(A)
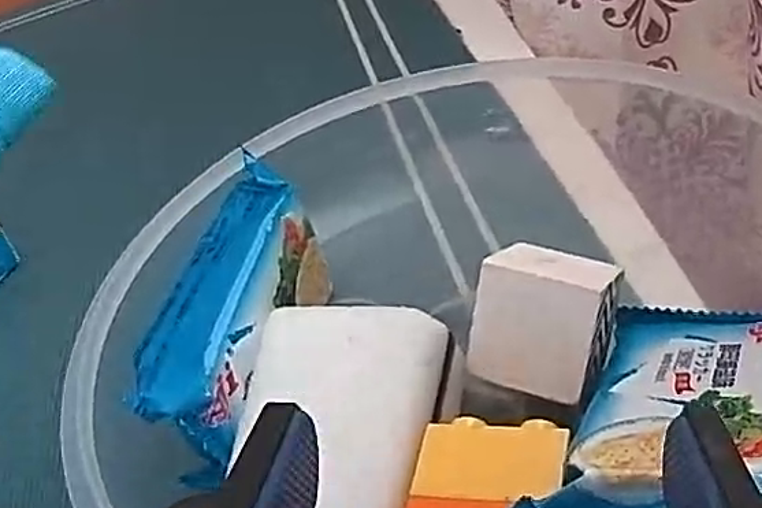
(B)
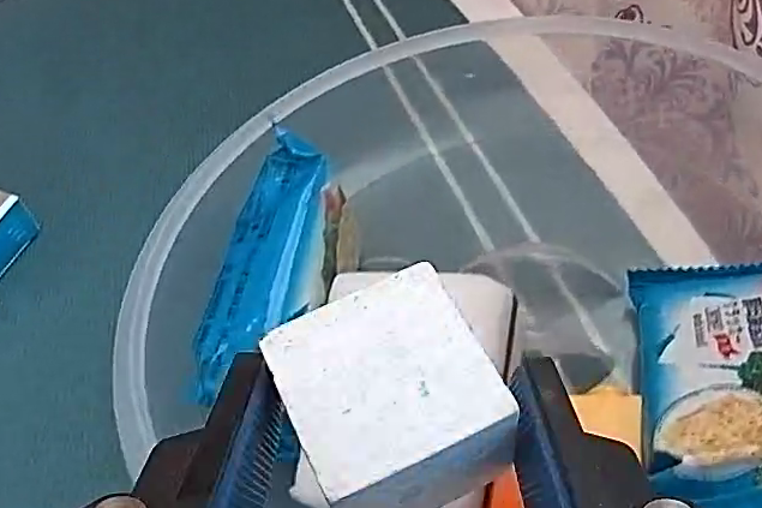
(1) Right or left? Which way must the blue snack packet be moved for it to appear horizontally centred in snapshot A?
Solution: right
